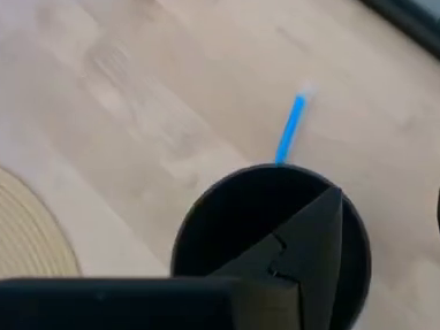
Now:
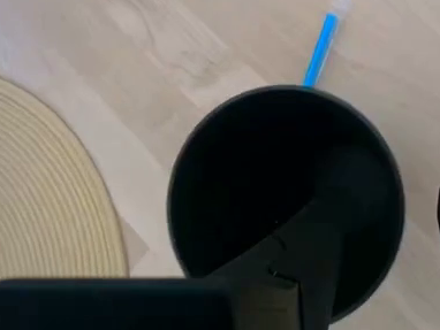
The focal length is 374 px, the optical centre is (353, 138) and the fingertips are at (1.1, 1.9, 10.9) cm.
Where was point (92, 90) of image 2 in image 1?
[68, 163]
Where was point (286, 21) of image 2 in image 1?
[261, 102]
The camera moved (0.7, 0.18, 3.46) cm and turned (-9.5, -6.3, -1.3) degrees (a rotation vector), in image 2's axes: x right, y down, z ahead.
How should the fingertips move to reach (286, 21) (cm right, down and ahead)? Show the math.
Same point in image 1: (261, 102)
Lens distortion: small
Without the rotation = (261, 102) rotated by (9.5, 6.3, 1.3) degrees = (303, 38)
Disparity in x = 303 - 286 = 17 px
Pixels from centre = 303 - 353 = -50 px
Depth = (focal length * move right - pixels from centre * move ahead) / disparity = (374 * 0.7 - (-50) * 3.46) / 17 = (261.8 - (-173)) / 17 = 434.8 / 17 = 25.6 cm
Right of the camera = (x - centre x) * depth / focal length = (286 - 353) * 25.6 / 374 = -4.6 cm
Down from the camera = (y - centre y) * depth / focal length = (21 - 138) * 25.6 / 374 = -8.0 cm
From the fingertips = (right, down, depth) - fingertips = (-4.6, -8.0, 25.6) - (1.1, 1.9, 10.9) = (-5.7, -9.9, 14.7) cm
Between the fingers? no
